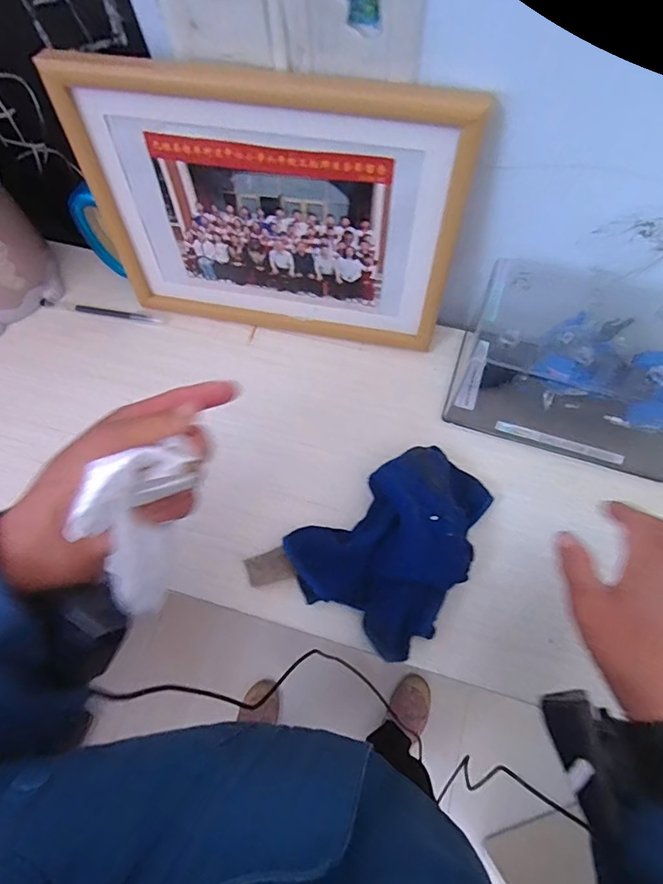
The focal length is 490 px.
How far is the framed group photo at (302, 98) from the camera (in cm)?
43.1
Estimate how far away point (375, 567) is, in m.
0.381
